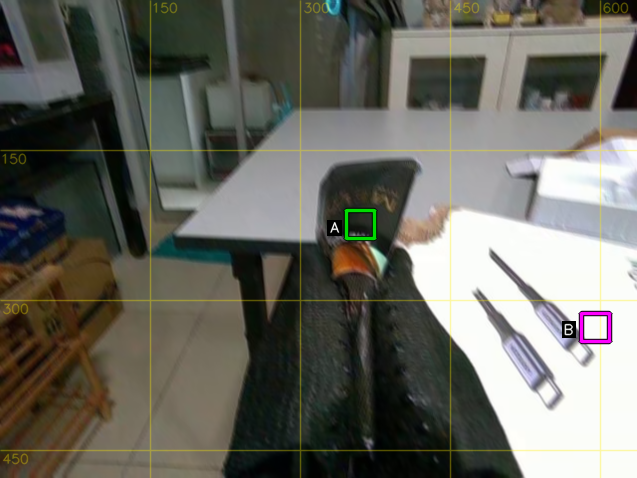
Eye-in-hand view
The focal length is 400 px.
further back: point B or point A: Point B
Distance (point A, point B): 90 mm
